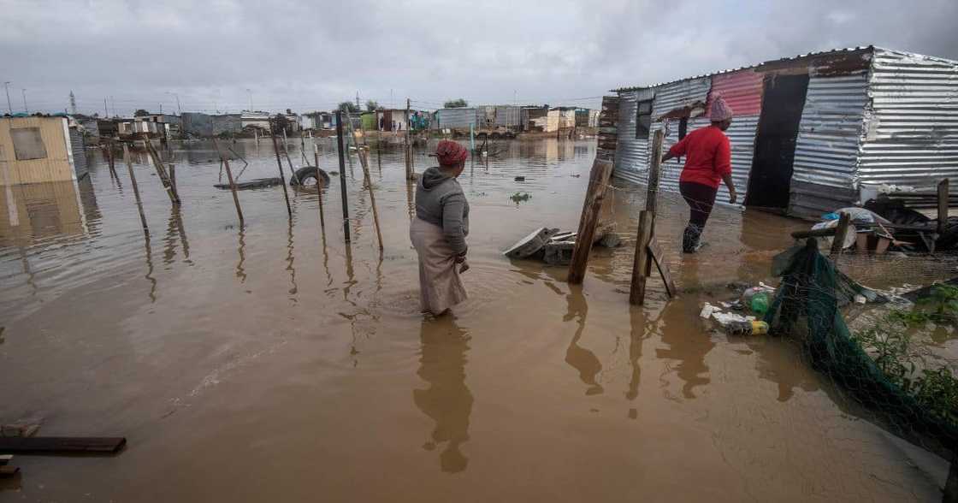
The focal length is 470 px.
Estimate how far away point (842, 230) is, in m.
4.254
